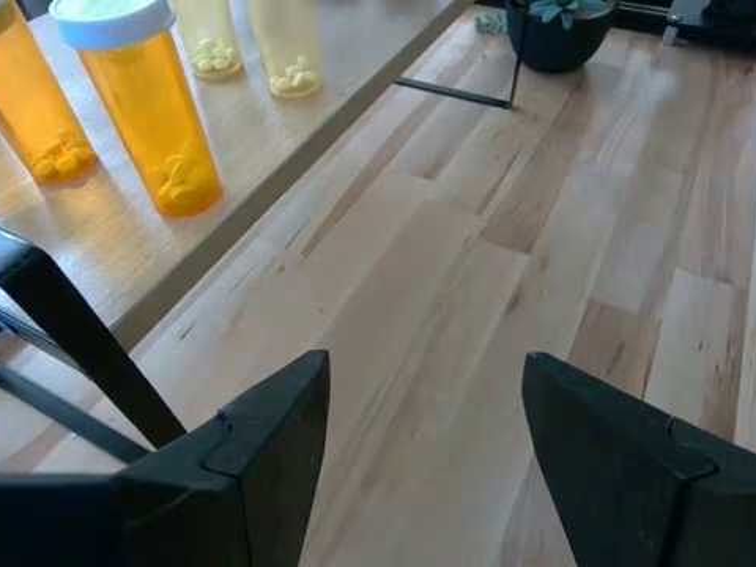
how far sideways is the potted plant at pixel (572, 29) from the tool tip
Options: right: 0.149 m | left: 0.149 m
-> right: 0.149 m
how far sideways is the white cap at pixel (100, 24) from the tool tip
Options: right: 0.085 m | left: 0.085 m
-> left: 0.085 m
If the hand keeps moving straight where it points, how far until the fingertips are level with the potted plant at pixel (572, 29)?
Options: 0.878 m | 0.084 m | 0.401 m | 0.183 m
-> 0.401 m
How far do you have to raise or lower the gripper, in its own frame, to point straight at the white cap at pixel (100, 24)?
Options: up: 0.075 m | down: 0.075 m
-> up: 0.075 m
